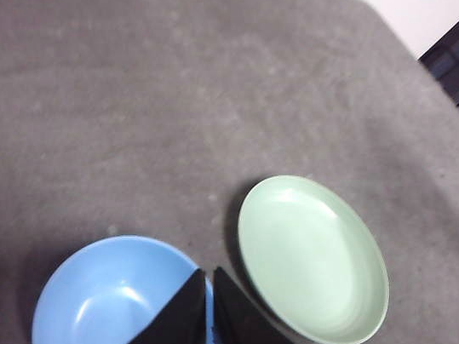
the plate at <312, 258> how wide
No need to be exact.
20 cm
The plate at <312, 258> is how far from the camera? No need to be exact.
45 cm
